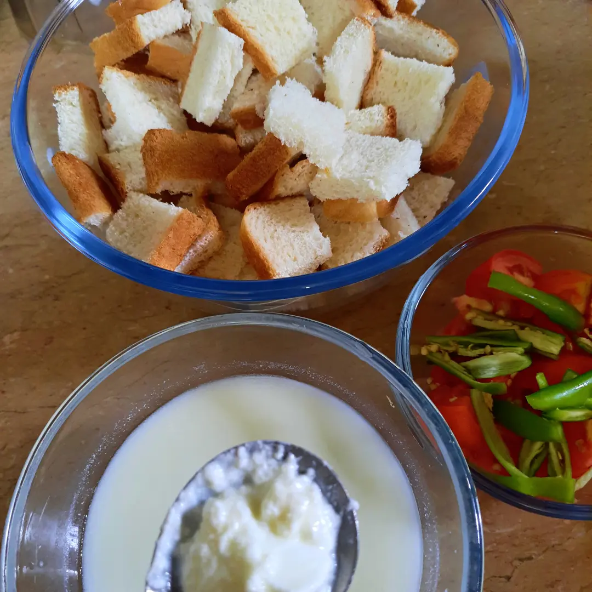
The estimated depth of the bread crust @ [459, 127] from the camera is 33.6 centimeters.
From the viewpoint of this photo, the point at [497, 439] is 31.4 centimeters away.
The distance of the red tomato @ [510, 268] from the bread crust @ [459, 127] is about 5.7 centimeters.
